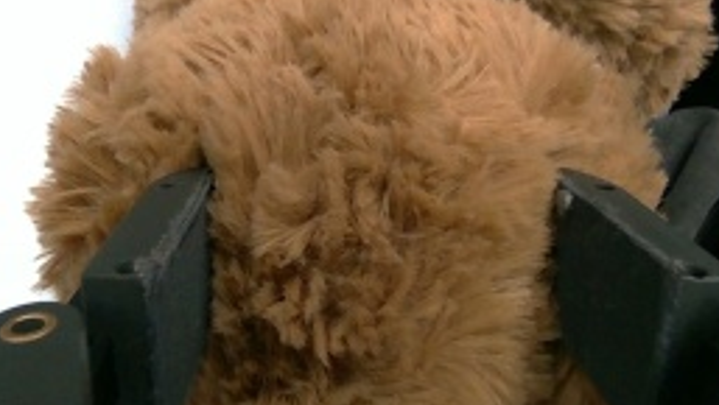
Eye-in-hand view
Is point x=141, y=238 nearer than 4 centimetres to the camera or not? Write 1 for yes and 0 for no.
0

Which of point x=121, y=319 or the bear at x=376, y=115 is the shorter distance from the camera?
point x=121, y=319

Is point x=353, y=1 more remote from the camera than point x=689, y=6? Write 1 for yes and 0 for no.
0

how far between point x=37, y=350 and point x=141, y=138
Answer in centimetres. Number only.
3.7

the depth at point x=628, y=48? Answer in centimetres. Number only.
14.3

Which one's nearer, point x=141, y=138 or point x=37, y=350?
point x=37, y=350

